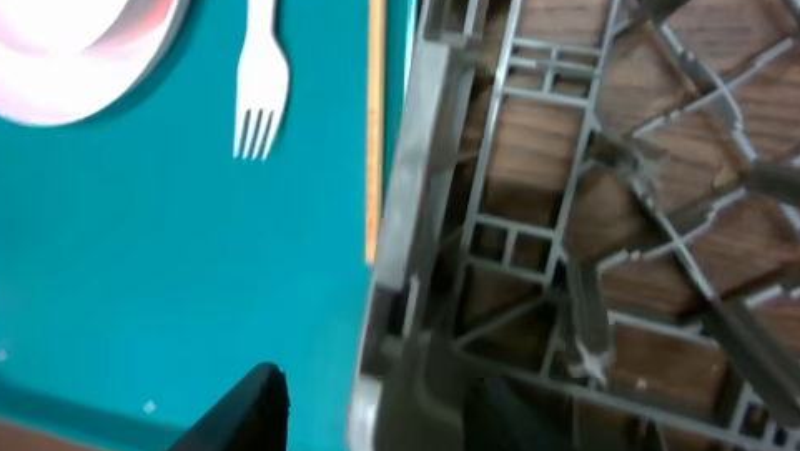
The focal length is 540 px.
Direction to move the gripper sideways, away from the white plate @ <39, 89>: right.
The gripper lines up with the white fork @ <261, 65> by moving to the left.
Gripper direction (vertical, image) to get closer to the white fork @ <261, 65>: up.
